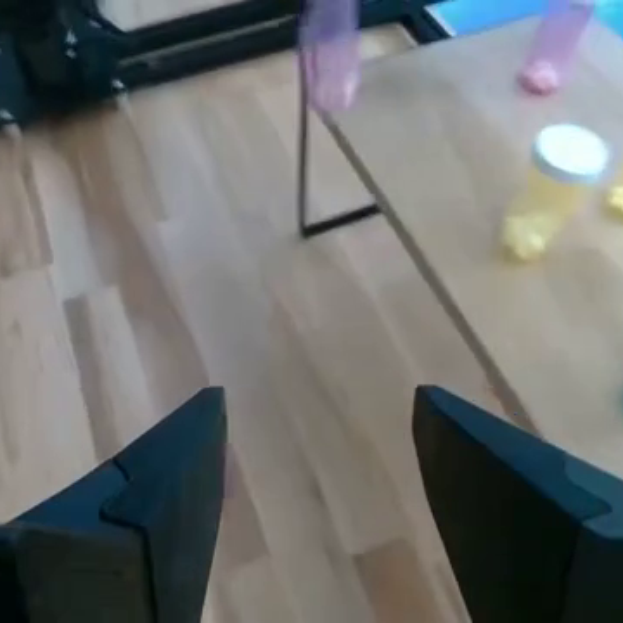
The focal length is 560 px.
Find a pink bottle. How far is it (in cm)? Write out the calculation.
Pixel: (327, 28)
Edge pixels: (300, 55), (359, 55)
Apparent span = 359 − 300 = 59 px
Actual span ≈ 2.8 cm
Depth = focal length × actual span ÷ apparent span = 560 × 2.8 ÷ 59 = 26.6 cm
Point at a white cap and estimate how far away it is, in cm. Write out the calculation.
Pixel: (570, 147)
Edge pixels: (533, 154), (608, 154)
Apparent span = 608 − 533 = 75 px
Actual span ≈ 2.8 cm
Depth = focal length × actual span ÷ apparent span = 560 × 2.8 ÷ 75 = 20.9 cm
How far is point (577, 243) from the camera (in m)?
0.27
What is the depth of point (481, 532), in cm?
7.9
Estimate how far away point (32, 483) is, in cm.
36.2
